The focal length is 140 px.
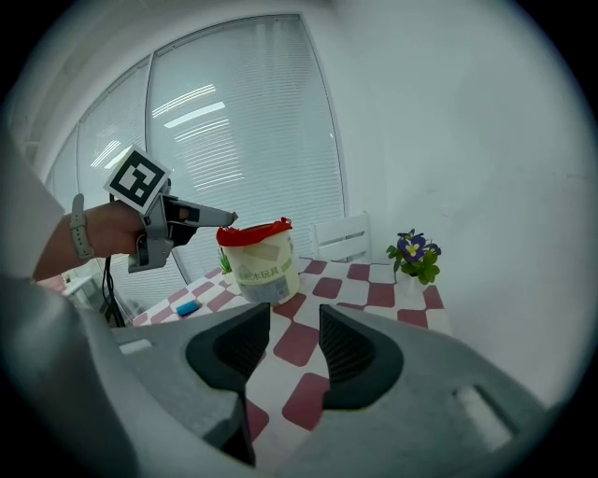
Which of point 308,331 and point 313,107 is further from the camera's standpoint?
point 313,107

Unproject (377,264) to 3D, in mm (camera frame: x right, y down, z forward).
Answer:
(264, 96, 428)

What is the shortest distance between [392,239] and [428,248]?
26.93 inches

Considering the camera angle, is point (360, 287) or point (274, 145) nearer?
point (360, 287)

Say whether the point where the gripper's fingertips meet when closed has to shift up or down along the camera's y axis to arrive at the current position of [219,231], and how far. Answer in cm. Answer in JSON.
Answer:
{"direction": "up", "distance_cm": 6.3}

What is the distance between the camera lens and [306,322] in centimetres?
28.1

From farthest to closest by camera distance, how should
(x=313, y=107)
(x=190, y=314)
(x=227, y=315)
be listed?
(x=313, y=107) > (x=190, y=314) > (x=227, y=315)

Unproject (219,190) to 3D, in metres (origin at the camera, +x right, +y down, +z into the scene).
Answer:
(-0.415, -0.239, 0.677)

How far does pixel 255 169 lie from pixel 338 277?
635mm

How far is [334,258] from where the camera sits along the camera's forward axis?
2.607ft

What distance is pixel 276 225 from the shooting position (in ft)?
0.974

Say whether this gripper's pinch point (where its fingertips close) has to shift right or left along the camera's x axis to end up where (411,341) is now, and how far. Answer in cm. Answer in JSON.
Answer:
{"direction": "right", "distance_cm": 6.2}

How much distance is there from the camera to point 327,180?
2.401 ft

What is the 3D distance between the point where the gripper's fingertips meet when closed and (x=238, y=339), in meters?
0.049

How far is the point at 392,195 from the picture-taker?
2.361ft

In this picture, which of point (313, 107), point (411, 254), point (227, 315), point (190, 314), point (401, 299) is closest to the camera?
point (227, 315)

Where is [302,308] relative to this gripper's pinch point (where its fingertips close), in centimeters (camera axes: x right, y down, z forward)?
(1.9, 12.4, 21.5)

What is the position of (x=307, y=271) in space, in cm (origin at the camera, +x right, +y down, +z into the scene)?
(3.6, 12.1, 47.6)

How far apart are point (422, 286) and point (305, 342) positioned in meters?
0.290

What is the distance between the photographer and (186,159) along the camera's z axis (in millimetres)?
597

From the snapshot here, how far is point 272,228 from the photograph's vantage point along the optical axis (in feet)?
0.951

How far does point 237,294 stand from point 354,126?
0.945 m

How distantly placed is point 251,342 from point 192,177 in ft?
2.832

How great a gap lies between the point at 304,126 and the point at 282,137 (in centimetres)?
13.0

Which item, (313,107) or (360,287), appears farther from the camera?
(313,107)

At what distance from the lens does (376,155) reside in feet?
2.232

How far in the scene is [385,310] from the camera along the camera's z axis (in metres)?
0.262
